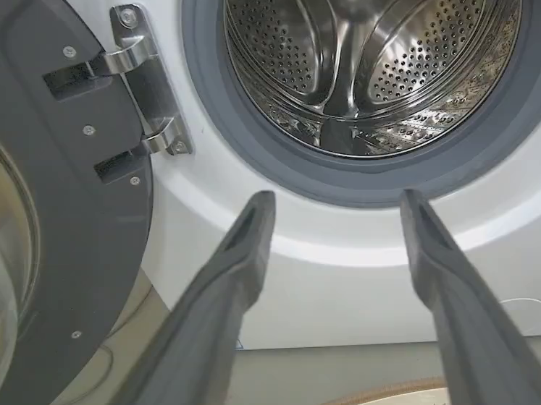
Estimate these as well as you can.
Comparing pixel [111, 270] with pixel [13, 228], the object at greater depth is pixel [111, 270].
Pixel [283, 22] has a depth from the camera of 26.0 inches.
The image puts pixel [501, 280] at a depth of 17.0 inches.
